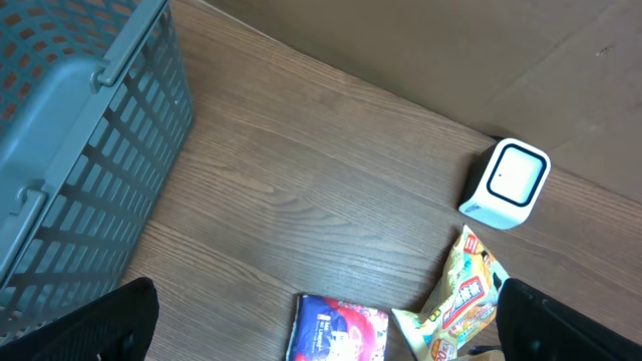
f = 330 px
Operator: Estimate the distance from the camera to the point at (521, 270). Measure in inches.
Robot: 21.0
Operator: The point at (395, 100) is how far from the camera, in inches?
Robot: 23.5
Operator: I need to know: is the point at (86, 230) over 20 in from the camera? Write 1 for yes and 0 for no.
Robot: 0
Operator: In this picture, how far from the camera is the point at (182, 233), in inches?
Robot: 19.3
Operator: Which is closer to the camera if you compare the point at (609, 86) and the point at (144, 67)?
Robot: point at (144, 67)
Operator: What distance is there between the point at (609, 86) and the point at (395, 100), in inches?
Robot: 11.8
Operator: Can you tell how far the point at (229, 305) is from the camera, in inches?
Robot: 18.4
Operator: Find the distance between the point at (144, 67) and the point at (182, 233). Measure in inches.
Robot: 10.2
